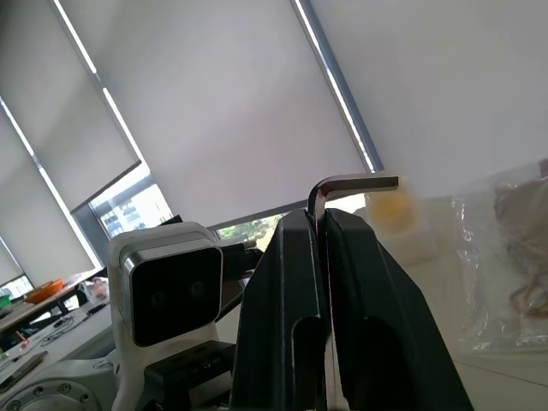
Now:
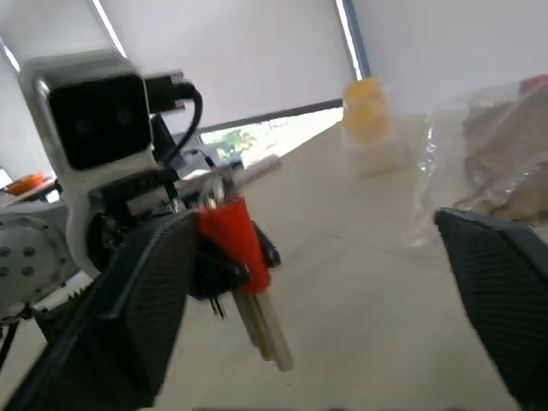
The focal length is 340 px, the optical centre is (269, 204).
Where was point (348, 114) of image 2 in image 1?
[371, 206]
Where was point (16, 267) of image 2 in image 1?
out of view
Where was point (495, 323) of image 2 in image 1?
on the gripper
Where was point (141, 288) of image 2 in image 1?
on the gripper
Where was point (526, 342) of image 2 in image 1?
on the gripper
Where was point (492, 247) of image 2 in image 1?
on the gripper
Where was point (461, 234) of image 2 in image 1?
on the gripper
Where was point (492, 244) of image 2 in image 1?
on the gripper
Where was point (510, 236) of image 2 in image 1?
on the gripper
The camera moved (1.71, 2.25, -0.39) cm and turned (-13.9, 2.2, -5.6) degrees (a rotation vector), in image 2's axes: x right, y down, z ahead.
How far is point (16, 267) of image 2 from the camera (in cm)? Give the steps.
Match in image 1: out of view, so can't triangulate
Depth by eye: about 20.0 cm
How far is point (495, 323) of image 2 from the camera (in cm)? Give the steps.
Match in image 1: it moves with the camera, so can't triangulate
Depth by eye: about 7.3 cm
